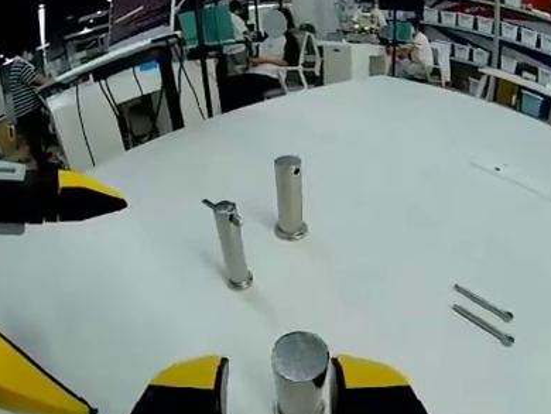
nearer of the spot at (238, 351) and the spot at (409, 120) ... spot at (238, 351)
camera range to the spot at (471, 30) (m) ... 3.393
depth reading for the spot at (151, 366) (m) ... 0.145
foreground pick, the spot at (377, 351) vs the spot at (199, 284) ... spot at (377, 351)
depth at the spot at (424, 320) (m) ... 0.162
